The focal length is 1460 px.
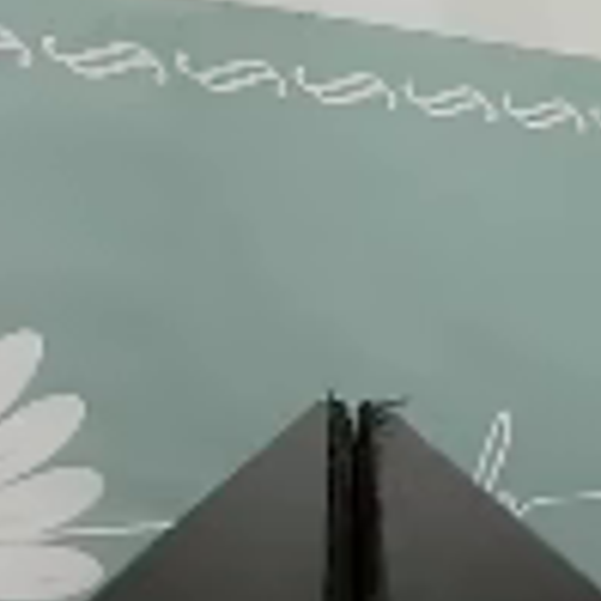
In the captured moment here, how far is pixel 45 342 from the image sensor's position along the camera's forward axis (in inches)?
13.69

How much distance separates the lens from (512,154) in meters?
0.42

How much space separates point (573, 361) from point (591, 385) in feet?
0.04

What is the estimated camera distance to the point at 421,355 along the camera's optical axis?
406mm

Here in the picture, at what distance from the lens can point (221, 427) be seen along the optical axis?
374mm

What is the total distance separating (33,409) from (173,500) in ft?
0.14

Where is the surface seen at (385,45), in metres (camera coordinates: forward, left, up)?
(0.397, -0.023, 0.070)

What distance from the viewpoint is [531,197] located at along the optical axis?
0.43 m

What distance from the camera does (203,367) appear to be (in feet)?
1.22

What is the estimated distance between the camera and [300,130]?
15.11 inches

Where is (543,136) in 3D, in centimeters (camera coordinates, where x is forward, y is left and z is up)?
(42.7, -7.2, 4.8)

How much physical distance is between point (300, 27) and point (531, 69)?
7.9 centimetres

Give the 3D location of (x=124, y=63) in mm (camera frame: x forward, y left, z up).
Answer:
(357, 43, 58)

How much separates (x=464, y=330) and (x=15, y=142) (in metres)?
0.14

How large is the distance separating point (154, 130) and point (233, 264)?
0.04m

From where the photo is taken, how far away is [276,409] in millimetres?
382

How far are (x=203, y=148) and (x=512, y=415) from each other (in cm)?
12.5

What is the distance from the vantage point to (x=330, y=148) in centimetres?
38.9
